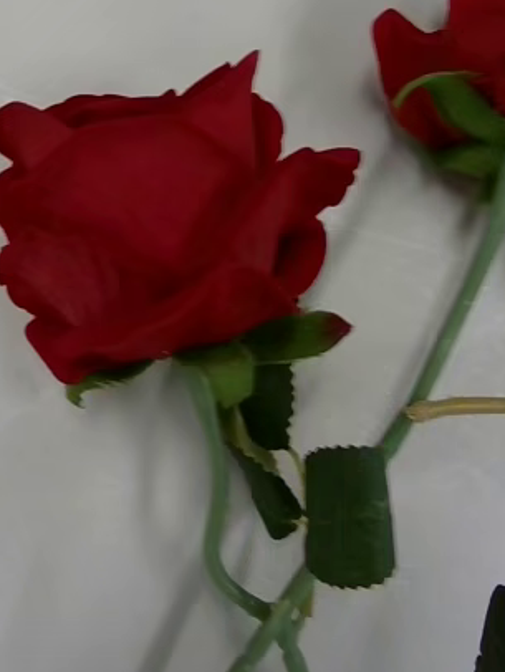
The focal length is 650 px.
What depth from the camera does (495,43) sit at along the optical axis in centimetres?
16.6

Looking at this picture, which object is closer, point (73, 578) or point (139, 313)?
point (139, 313)

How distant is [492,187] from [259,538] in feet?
0.42

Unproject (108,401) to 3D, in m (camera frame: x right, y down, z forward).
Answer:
(-0.041, 0.019, 0.185)

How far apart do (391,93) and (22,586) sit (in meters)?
0.18

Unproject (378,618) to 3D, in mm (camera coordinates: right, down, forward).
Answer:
(38, 87, 211)

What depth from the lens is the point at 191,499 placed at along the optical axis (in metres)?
0.19

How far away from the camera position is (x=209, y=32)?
19.0 cm

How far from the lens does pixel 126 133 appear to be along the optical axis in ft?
0.43

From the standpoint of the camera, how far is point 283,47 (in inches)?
7.76

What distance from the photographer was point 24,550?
180 mm

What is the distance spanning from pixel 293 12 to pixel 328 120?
0.04 metres

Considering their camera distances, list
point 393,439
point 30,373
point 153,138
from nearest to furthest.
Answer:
1. point 153,138
2. point 30,373
3. point 393,439

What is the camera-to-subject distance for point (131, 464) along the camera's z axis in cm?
18.8

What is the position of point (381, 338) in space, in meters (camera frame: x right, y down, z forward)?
(0.040, 0.000, 0.209)

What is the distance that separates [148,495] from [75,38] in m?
0.14

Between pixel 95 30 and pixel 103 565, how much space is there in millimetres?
155

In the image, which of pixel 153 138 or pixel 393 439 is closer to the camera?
pixel 153 138

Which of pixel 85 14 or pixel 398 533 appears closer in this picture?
pixel 85 14

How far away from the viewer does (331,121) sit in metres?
0.20

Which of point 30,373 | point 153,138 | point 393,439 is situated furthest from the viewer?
point 393,439

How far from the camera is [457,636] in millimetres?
219

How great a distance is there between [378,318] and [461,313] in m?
0.03
